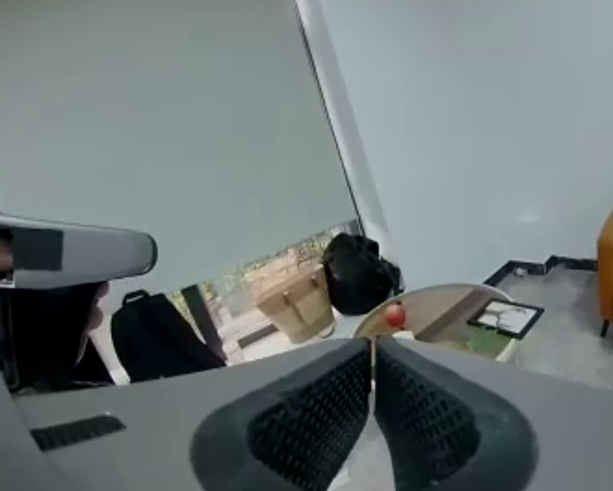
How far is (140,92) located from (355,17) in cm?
113.4

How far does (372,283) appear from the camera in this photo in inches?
49.09

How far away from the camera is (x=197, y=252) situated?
1.29 m

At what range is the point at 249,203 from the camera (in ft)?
4.42

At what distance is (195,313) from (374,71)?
1.49 metres

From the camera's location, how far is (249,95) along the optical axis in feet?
4.22

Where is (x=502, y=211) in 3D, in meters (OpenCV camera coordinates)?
(1.360, -0.208, 1.651)

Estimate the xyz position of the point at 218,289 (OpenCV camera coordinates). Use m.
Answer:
(-0.452, 0.226, 1.475)

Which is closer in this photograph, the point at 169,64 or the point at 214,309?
the point at 169,64

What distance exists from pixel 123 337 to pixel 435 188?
163.5cm

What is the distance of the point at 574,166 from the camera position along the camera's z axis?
44.39 inches

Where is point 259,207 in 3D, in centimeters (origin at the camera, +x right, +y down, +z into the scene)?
(-22.9, -17.8, 136.3)

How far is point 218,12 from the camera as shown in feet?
3.83

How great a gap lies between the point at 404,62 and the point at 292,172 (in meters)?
0.89

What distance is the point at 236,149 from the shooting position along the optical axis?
1.30 meters

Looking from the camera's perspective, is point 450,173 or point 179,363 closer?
point 179,363

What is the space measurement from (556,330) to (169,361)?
1784mm

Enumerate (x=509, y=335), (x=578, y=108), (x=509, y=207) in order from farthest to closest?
(x=509, y=207)
(x=578, y=108)
(x=509, y=335)

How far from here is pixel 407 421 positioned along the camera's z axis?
0.09 m

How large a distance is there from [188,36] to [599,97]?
85.58 inches

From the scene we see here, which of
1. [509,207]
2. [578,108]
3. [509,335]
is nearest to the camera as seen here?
[509,335]

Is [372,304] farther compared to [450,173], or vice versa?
[450,173]

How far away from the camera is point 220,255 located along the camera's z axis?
4.358 feet
